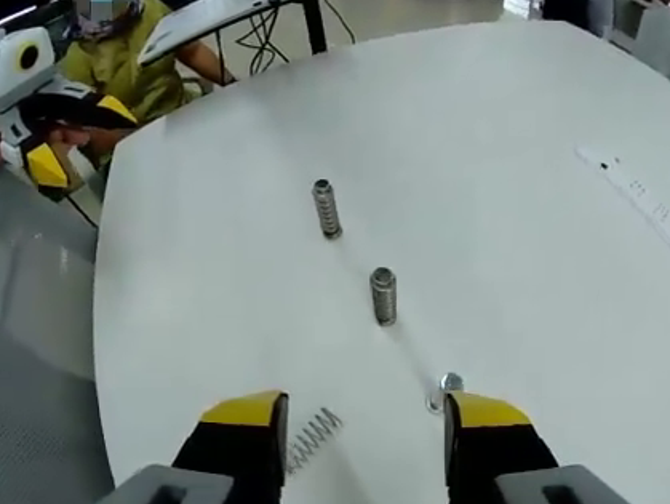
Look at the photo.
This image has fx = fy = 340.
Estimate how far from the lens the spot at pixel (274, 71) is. 54.6cm
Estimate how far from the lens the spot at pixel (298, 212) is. 32.1cm
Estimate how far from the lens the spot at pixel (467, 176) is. 31.5cm
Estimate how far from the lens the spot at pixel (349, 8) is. 316.9cm
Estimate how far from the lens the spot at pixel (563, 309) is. 21.9cm
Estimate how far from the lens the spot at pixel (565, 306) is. 22.0cm
